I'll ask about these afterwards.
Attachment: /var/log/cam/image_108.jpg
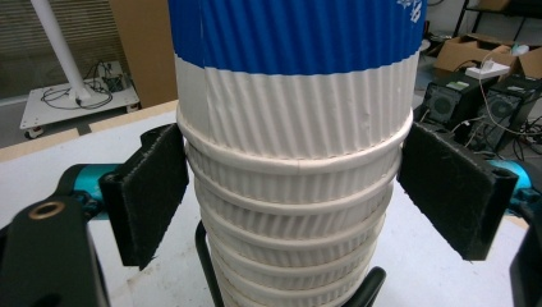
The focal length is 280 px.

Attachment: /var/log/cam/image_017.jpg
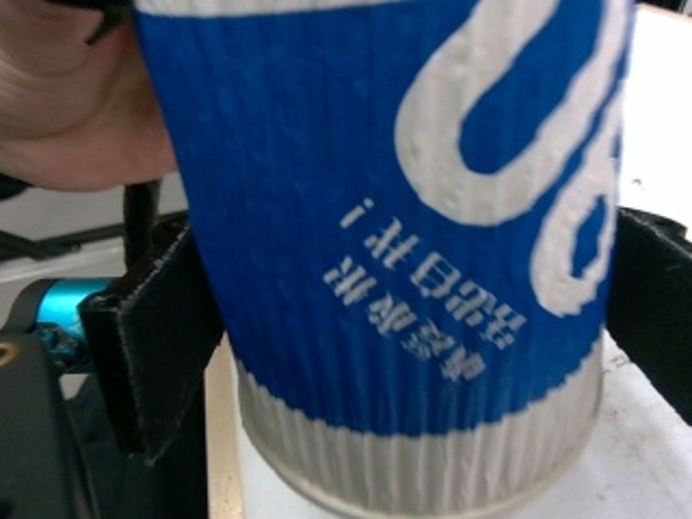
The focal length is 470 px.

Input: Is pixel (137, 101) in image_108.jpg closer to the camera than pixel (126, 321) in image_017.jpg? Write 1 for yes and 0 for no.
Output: 0
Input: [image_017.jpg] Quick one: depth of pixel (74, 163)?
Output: 17.5 cm
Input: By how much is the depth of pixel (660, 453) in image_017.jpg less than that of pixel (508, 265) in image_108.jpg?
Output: 10.2 cm
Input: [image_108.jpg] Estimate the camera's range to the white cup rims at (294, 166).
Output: 6.1 cm
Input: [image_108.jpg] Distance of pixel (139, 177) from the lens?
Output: 7.3 cm
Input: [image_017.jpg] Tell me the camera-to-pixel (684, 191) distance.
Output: 27.1 cm
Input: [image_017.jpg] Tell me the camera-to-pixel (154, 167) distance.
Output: 18.2 cm
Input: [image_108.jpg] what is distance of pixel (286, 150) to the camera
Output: 6.1 cm
